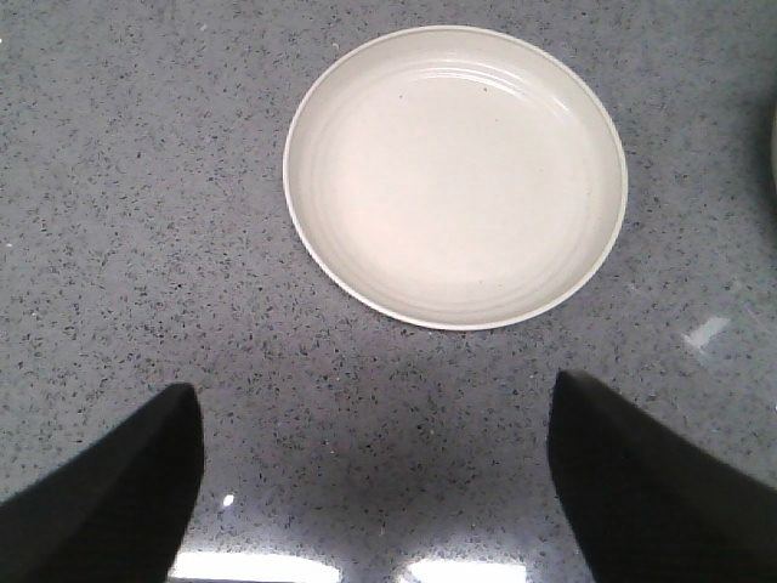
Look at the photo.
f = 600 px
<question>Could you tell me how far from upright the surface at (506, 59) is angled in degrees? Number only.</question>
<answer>54</answer>
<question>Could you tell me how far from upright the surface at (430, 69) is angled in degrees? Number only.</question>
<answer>64</answer>
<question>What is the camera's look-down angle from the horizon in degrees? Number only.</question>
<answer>71</answer>
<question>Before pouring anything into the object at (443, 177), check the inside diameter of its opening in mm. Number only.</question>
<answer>186</answer>
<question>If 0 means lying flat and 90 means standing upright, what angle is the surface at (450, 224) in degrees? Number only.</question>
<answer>1</answer>
